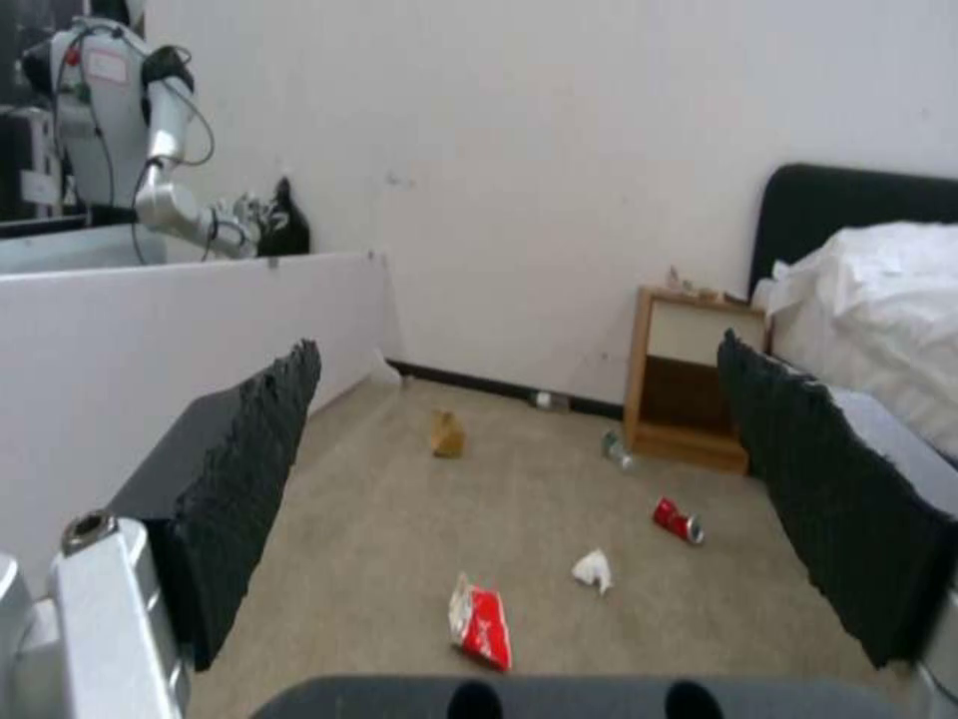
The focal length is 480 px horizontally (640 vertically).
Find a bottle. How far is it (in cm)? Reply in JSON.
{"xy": [614, 450], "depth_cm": 162.9}
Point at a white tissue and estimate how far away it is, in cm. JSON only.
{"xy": [590, 570], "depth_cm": 103.9}
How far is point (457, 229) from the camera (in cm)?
207.7
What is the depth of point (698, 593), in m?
1.052
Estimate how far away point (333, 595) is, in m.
0.918
